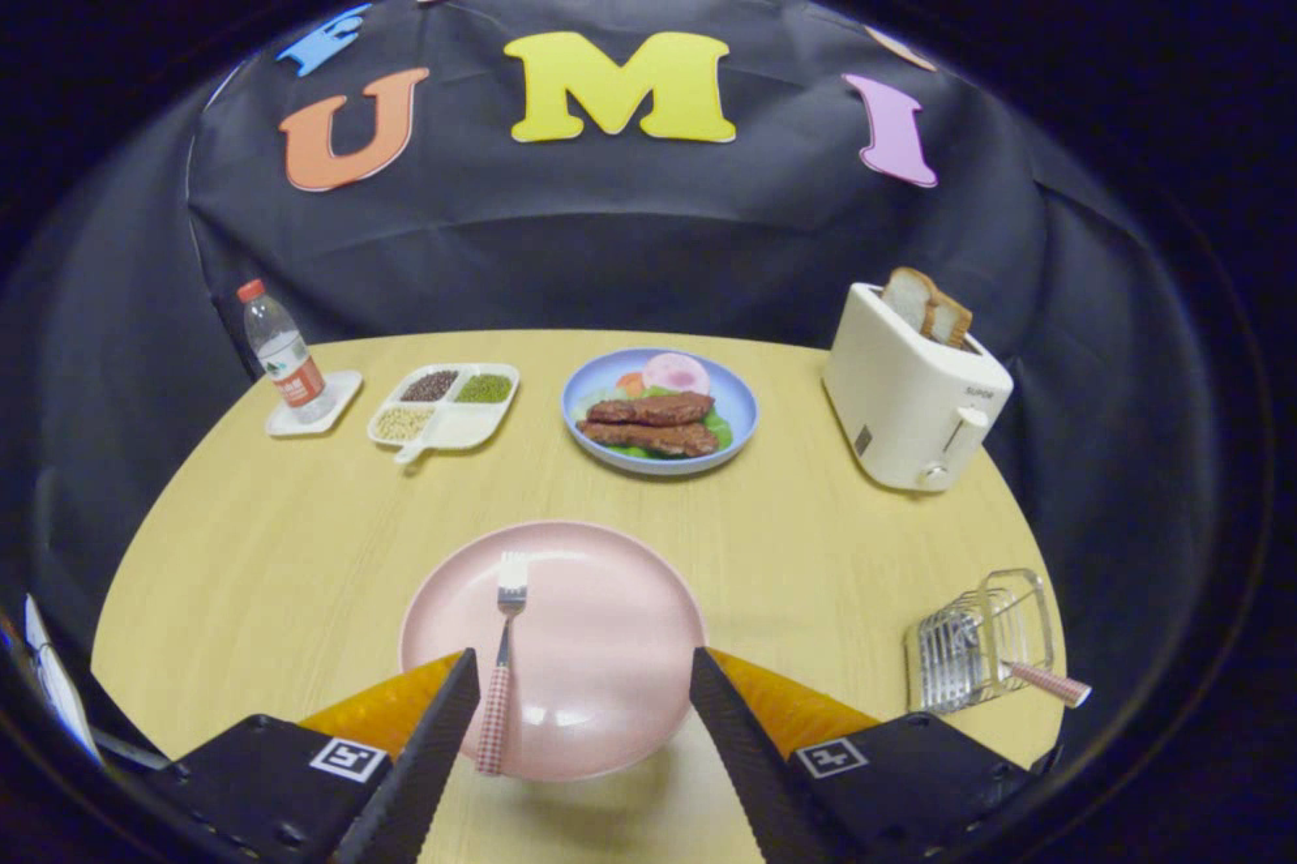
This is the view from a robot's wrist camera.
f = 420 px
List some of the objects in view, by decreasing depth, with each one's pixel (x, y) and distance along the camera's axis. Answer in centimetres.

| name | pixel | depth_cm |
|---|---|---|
| blue bowl | [736, 402] | 43.5 |
| white divided tray | [452, 424] | 42.3 |
| cooked meat | [685, 407] | 38.6 |
| cooked meat | [690, 439] | 36.1 |
| plastic water bottle | [273, 334] | 33.4 |
| fork with pink handle | [512, 590] | 29.1 |
| white toaster | [914, 410] | 28.3 |
| pink plate | [604, 640] | 26.2 |

